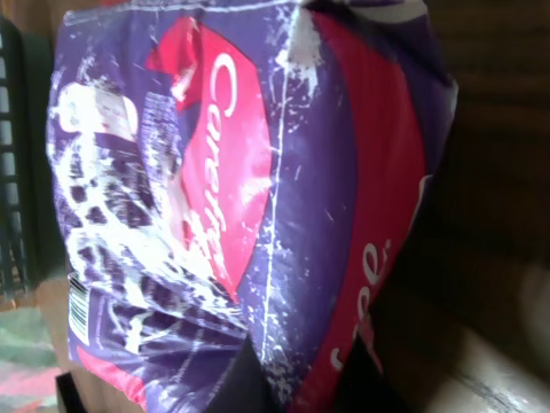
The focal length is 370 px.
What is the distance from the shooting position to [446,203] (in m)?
0.087

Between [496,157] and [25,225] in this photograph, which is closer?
[496,157]

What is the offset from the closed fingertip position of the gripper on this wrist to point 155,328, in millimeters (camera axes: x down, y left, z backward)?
(4, 42, -23)

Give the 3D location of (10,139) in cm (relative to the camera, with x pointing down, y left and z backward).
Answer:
(-7.6, 29.9, -43.3)

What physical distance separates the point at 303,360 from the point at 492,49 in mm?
73

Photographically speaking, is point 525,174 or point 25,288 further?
point 25,288

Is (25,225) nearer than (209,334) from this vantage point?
No

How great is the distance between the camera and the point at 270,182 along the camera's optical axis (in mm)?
62

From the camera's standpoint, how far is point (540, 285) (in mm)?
72

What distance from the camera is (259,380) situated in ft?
0.207

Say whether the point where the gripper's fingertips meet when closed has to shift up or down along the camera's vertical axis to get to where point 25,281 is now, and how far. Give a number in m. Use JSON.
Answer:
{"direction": "down", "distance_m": 0.063}

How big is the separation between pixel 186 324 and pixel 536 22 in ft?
0.378

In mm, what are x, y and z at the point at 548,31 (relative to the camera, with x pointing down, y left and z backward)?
(-33, -52, -67)

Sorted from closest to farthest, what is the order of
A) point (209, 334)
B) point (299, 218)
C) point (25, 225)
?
point (299, 218) → point (209, 334) → point (25, 225)

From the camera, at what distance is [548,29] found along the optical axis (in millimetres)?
67

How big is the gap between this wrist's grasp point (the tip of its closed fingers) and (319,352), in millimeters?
33

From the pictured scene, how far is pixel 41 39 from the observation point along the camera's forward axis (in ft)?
1.432

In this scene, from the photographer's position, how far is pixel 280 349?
64 mm

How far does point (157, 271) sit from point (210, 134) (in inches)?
2.14

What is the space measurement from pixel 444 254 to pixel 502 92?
39 millimetres

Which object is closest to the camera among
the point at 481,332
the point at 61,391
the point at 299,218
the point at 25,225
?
the point at 299,218

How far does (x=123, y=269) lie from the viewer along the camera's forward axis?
0.118 metres

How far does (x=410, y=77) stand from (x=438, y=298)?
0.055 m

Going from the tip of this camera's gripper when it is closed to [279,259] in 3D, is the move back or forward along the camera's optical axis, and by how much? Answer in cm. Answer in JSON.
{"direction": "back", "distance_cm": 3.2}

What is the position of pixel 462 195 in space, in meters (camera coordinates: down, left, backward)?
(-0.003, -0.043, -0.084)

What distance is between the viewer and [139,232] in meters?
0.110

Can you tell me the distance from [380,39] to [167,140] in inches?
2.11
